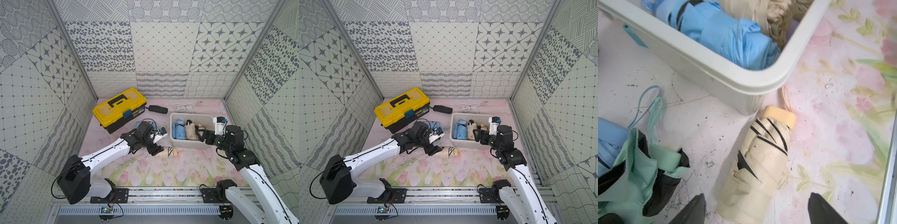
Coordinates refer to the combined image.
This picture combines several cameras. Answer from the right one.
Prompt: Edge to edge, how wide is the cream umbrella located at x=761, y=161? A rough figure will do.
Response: About 7 centimeters.

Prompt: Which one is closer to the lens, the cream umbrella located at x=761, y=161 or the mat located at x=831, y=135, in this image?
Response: The cream umbrella.

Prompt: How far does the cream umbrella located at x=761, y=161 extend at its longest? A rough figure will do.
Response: About 19 centimeters.

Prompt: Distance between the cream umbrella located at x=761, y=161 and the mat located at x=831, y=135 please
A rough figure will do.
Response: About 14 centimeters.

